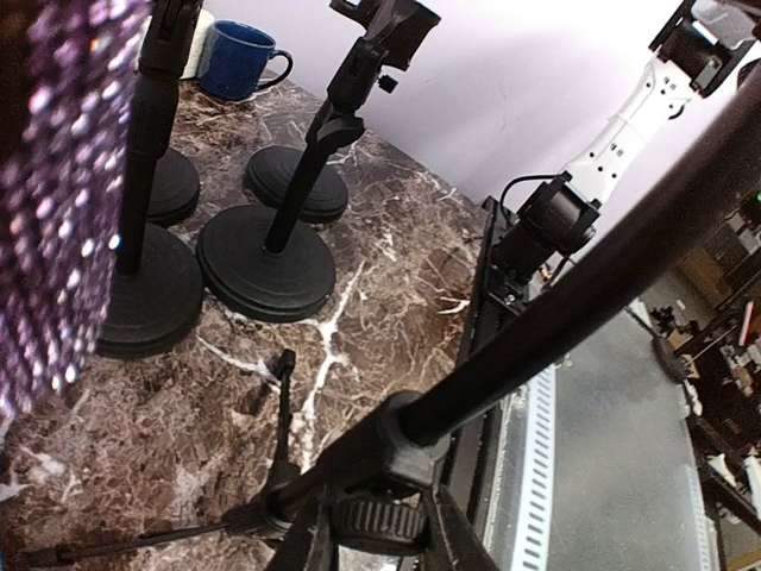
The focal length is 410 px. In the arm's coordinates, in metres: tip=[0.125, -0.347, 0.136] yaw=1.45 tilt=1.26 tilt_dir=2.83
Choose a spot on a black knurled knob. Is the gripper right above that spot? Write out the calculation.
Black knurled knob: pixel (376, 526)
Where the gripper would land: (380, 503)
Offset right in the picture ≈ -0.012 m
Offset up in the picture ≈ -0.011 m
Picture right, in the arm's axes = (cos(yaw), sin(yaw)) = (cos(1.45), sin(1.45)) = (0.121, 0.993)
Picture up, in the arm's axes = (-sin(yaw), cos(yaw)) = (-0.993, 0.121)
Move = offset right · picture right + offset up · picture up = -0.012 · (0.121, 0.993) + (-0.011) · (-0.993, 0.121) = (0.009, -0.013) m
Target = tip + move = (0.125, -0.347) + (0.009, -0.013) = (0.134, -0.360) m
Length of the move = √(0.009² + (-0.013)²) = 0.016 m
Lined up (within 0.02 m)? 0.016 < 0.02, so yes
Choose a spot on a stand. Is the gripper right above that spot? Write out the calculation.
Stand: pixel (157, 290)
Where the gripper would land: (380, 503)
Offset right in the picture ≈ -0.087 m
Offset up in the picture ≈ 0.137 m
Picture right, in the arm's axes = (cos(yaw), sin(yaw)) = (cos(1.45), sin(1.45)) = (0.121, 0.993)
Picture up, in the arm's axes = (-sin(yaw), cos(yaw)) = (-0.993, 0.121)
Move = offset right · picture right + offset up · picture up = -0.087 · (0.121, 0.993) + 0.137 · (-0.993, 0.121) = (-0.147, -0.070) m
Target = tip + move = (0.125, -0.347) + (-0.147, -0.070) = (-0.022, -0.417) m
Length of the move = √((-0.147)² + (-0.070)²) = 0.163 m
Lined up (within 0.02 m)? 0.163 ≥ 0.02, so no
